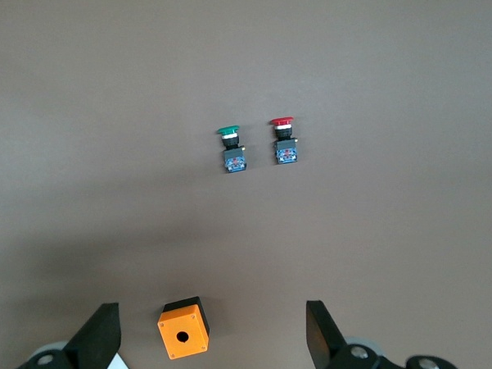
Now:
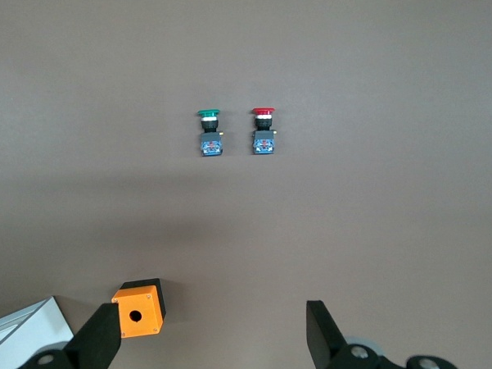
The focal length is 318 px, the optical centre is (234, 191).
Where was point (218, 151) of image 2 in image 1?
[242, 166]
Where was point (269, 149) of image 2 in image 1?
[293, 158]
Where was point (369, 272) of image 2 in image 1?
[406, 265]
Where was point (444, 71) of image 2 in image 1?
[459, 56]
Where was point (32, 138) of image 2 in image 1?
[60, 176]
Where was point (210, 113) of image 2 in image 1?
[231, 130]
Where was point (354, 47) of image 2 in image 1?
[365, 45]
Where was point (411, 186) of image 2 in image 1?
[438, 175]
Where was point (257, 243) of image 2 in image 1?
[291, 250]
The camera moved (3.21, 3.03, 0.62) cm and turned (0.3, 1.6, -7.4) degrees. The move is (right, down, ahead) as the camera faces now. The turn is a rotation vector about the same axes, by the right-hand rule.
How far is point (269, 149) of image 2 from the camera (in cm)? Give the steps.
Same point in image 1: (293, 158)
Lens distortion: small
Corrected for the turn = (293, 158) rotated by (-0.3, -1.6, 7.4) degrees = (287, 167)
Parallax in x = 287 - 269 = 18 px
Pixels from centre = 287 - 234 = 53 px
Depth = (focal length * move right - pixels from centre * move ahead) / parallax = (318 * 3.21 - 53 * 0.62) / 18 = (1020.78 - 32.86) / 18 = 987.92 / 18 = 54.9 cm
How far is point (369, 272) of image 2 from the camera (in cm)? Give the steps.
Same point in image 1: (406, 265)
Lens distortion: small
Corrected for the turn = (406, 265) rotated by (-0.3, -1.6, 7.4) degrees = (384, 286)
Parallax in x = 384 - 369 = 15 px
Pixels from centre = 384 - 234 = 150 px
Depth = (focal length * move right - pixels from centre * move ahead) / parallax = (318 * 3.21 - 150 * 0.62) / 15 = (1020.78 - 93) / 15 = 927.78 / 15 = 61.9 cm
